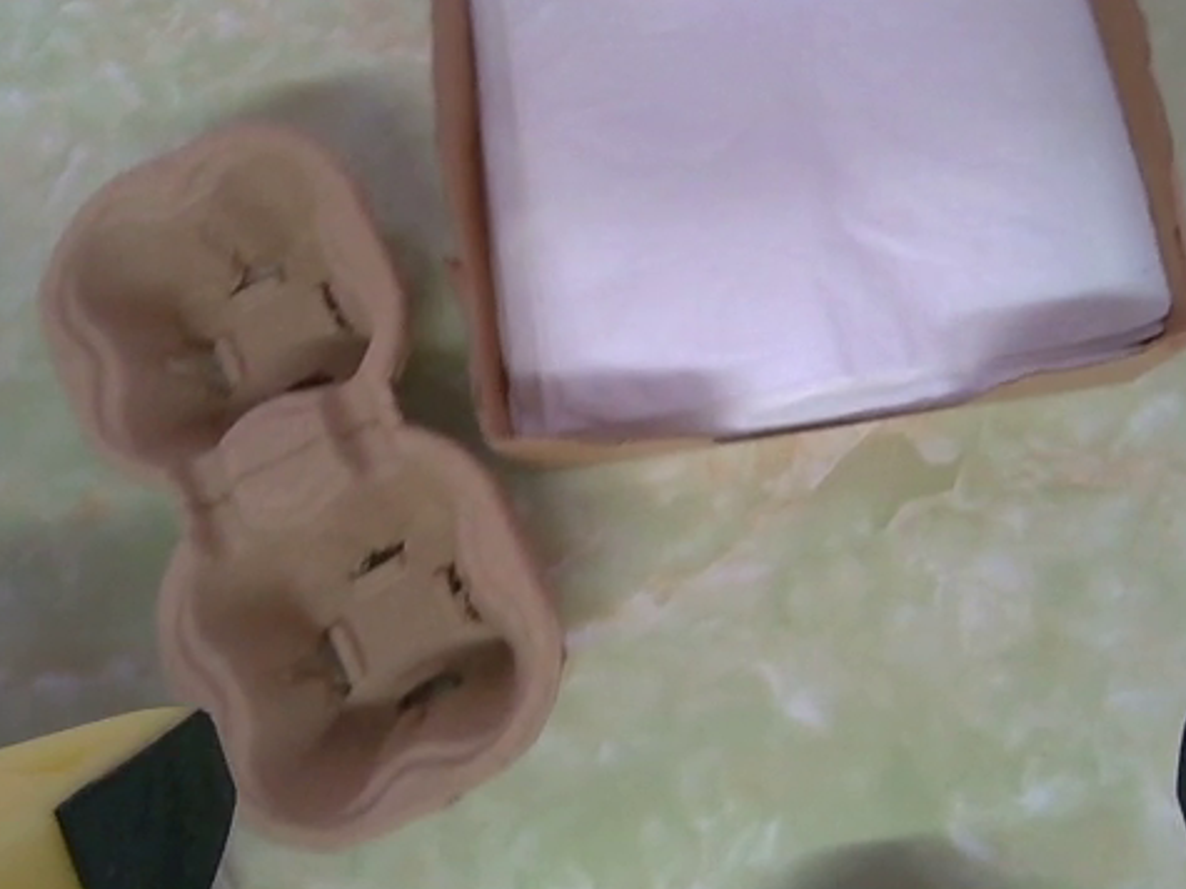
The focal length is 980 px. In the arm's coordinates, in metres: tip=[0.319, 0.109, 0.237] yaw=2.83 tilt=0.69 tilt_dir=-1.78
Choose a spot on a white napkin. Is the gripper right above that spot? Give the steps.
White napkin: pixel (815, 176)
Spot straight below the gripper: (761, 654)
Offset right in the picture ≈ 0.024 m
Offset up in the picture ≈ 0.153 m
Picture right, in the arm's axes = (cos(yaw), sin(yaw)) = (cos(2.83), sin(2.83)) = (-0.952, 0.307)
Picture up, in the arm's axes = (-sin(yaw), cos(yaw)) = (-0.307, -0.952)
Move = offset right * picture right + offset up * picture up = 0.024 * (-0.952, 0.307) + 0.153 * (-0.307, -0.952) = (-0.070, -0.138) m
Goal = tip + move = (0.319, 0.109) + (-0.070, -0.138) = (0.249, -0.029) m
Length of the move = sqrt((-0.070)^2 + (-0.138)^2) = 0.155 m
Lined up (within 0.02 m)? 0.155 >= 0.02, so no
